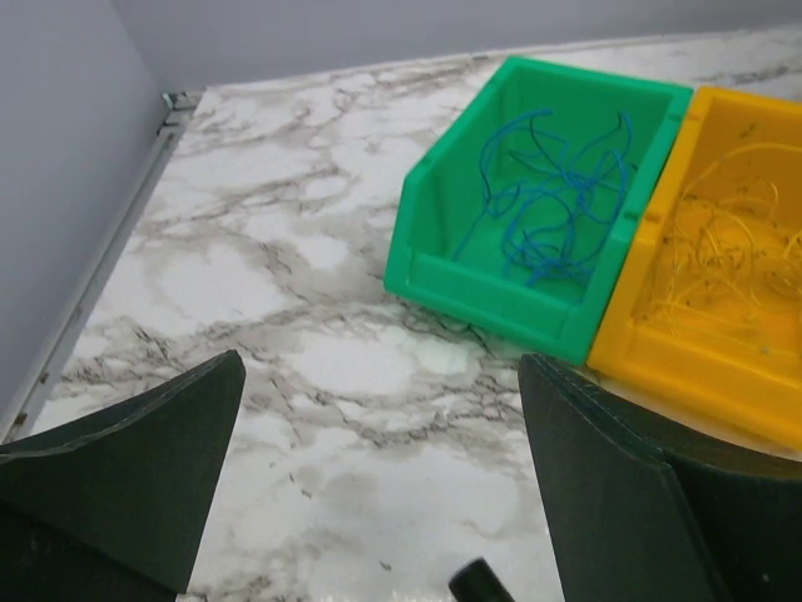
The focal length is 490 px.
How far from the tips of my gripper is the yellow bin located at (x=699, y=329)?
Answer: 21.8 centimetres
